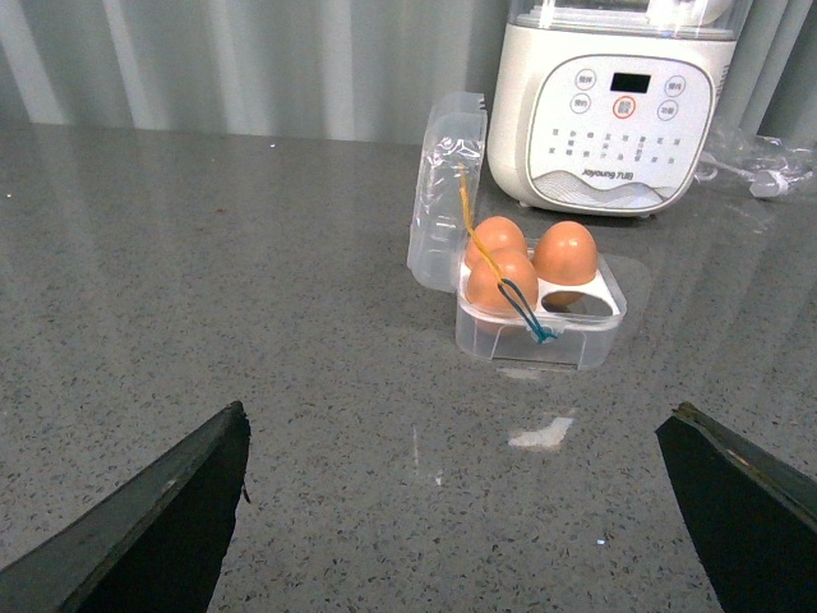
In this wrist-cam shot, is the box @ column 536, row 342 right of the fingers?
Yes
At what distance from the camera does the box @ column 536, row 342 appear?
30.2cm
